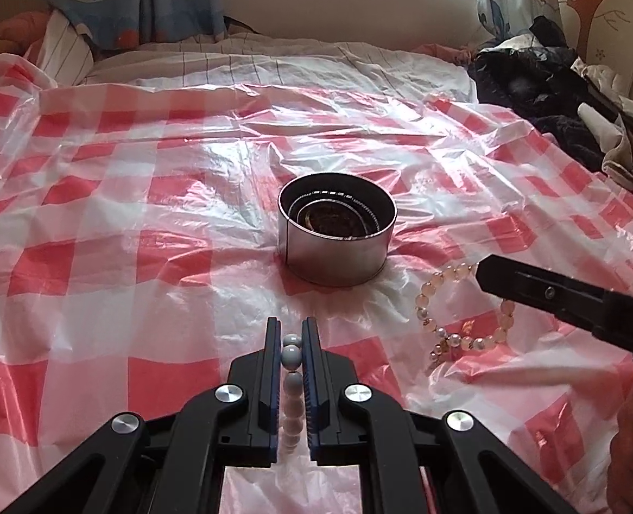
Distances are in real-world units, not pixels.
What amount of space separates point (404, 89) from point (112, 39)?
2.539ft

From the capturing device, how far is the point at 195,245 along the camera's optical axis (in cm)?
24.6

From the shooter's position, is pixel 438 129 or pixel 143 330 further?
pixel 438 129

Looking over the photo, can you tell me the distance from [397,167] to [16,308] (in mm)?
424

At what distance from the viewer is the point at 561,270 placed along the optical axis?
0.907ft

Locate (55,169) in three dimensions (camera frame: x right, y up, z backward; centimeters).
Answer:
(-30.3, 10.1, -29.3)

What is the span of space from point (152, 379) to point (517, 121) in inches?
28.99

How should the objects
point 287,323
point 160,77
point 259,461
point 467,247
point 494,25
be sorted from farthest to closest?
point 494,25 → point 160,77 → point 467,247 → point 287,323 → point 259,461

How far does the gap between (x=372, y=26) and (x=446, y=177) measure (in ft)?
3.050

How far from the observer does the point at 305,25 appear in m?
0.928

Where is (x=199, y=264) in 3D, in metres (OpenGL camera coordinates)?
(-0.085, -0.006, -0.233)

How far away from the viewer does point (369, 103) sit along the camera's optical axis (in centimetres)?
60.6

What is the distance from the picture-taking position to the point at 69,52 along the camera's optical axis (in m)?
0.476

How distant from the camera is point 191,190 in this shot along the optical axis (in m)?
0.308

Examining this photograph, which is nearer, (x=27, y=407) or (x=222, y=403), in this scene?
(x=222, y=403)

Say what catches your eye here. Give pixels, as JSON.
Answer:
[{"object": "low round metal tin", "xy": [336, 238]}, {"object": "white bracelet", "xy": [291, 382]}]

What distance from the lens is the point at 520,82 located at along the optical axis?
0.672 meters

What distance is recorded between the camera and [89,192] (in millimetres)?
256
